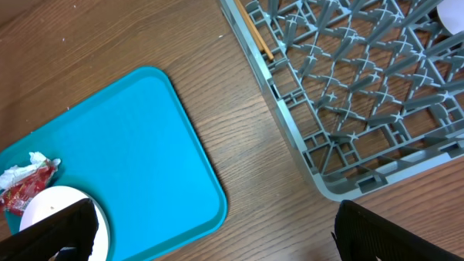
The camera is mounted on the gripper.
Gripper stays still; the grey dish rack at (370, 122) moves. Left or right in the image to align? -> Left
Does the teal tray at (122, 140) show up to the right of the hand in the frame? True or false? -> False
